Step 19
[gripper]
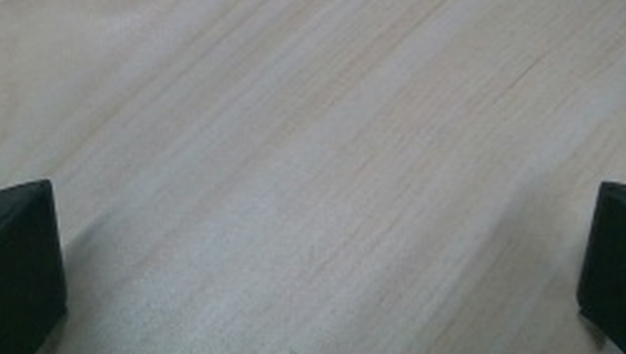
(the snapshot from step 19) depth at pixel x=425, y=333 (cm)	9.7
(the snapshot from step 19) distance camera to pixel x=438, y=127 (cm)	11.5
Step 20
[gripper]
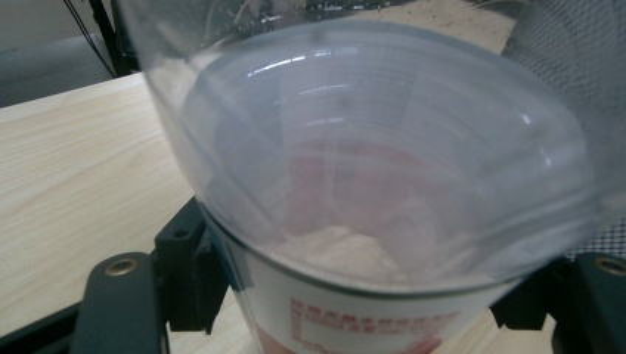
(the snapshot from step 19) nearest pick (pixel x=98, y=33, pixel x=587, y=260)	pixel x=587, y=260
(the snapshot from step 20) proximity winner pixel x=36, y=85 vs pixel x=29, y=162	pixel x=29, y=162
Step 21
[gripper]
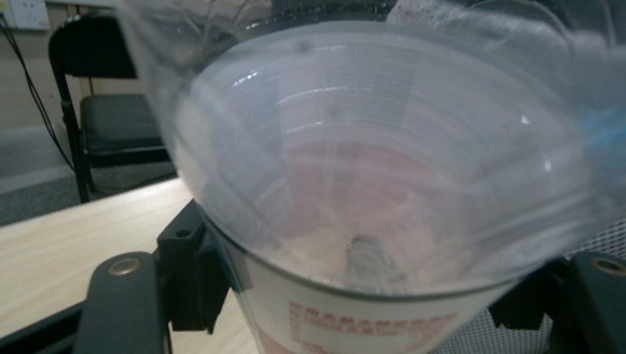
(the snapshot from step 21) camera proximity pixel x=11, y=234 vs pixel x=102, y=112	pixel x=11, y=234
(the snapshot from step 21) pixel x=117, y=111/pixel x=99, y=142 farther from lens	pixel x=117, y=111
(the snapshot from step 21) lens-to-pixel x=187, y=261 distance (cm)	6.7
